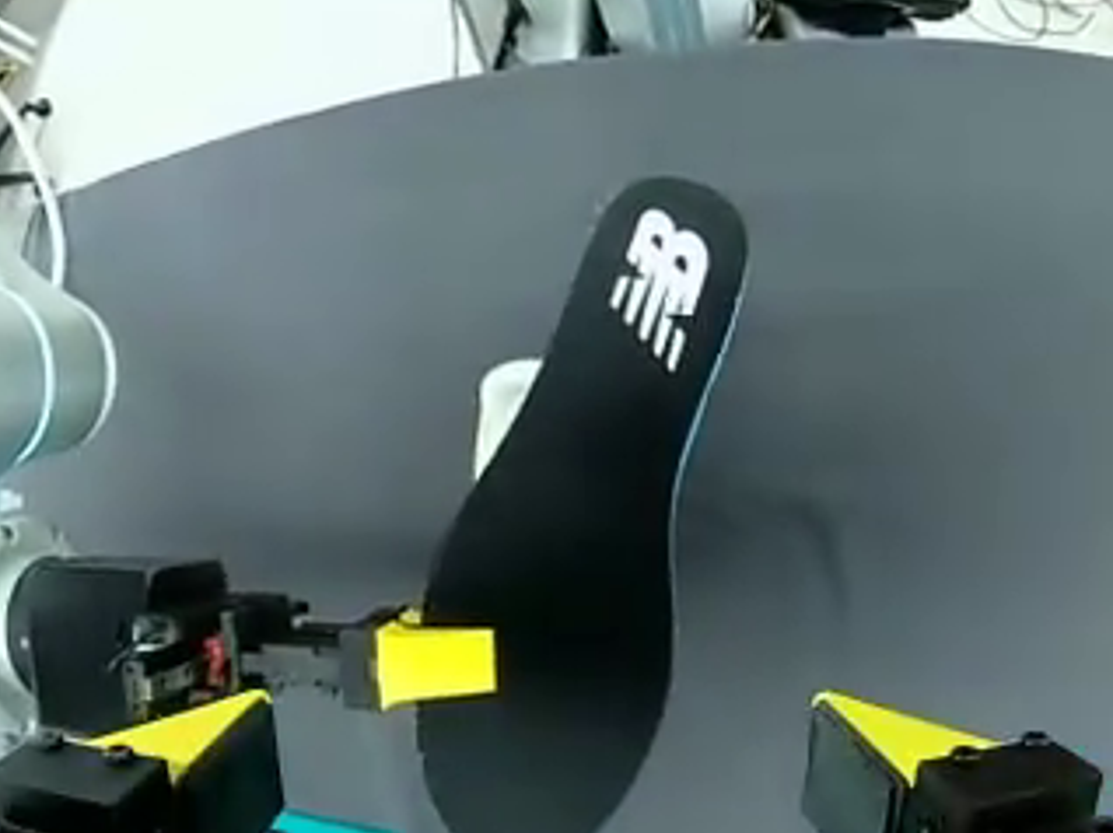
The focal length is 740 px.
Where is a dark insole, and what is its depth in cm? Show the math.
Position in the image: (558, 547)
Endpoints: (468, 500), (671, 538)
Apparent size = √((671 − 468)² + (538 − 500)²) = 207 px
Actual size ≈ 7.0 cm
Distance = focal length × actual size / apparent size = 740 × 7.0 / 207 = 25.0 cm
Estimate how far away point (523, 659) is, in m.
0.242
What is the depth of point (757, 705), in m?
0.481
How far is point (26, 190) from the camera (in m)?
1.885
